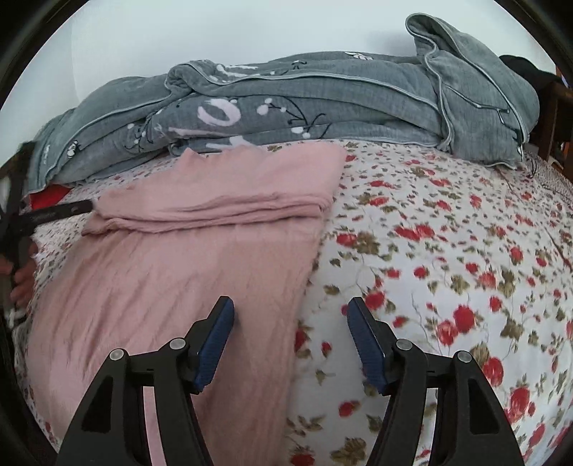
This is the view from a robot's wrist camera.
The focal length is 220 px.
Q: How far does point 389,136 lie from the point of view of this shot? Reply in plain English.
A: The distance between the camera and point 389,136 comes out to 356 mm.
Q: How far is point 266,113 from me, looking through this camera? Reply in plain English.
A: Relative to the camera, point 266,113 sits at a depth of 367 mm.
Q: How far does the camera sit from point 116,318? Reply in plain English.
A: From where the picture was taken, point 116,318 is about 123 mm away.
